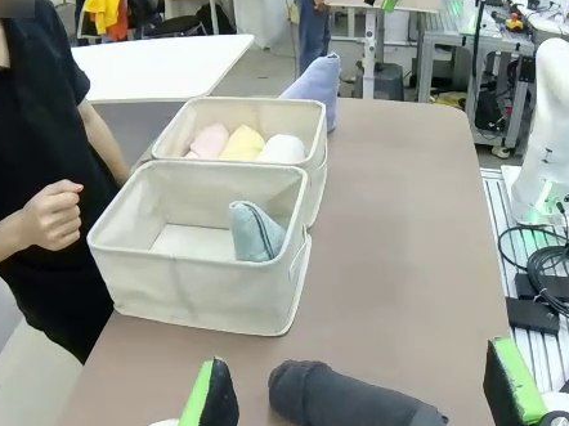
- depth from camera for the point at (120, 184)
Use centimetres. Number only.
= 92.2
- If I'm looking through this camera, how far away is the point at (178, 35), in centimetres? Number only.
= 390.9
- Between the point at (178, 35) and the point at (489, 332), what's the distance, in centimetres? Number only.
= 394.3
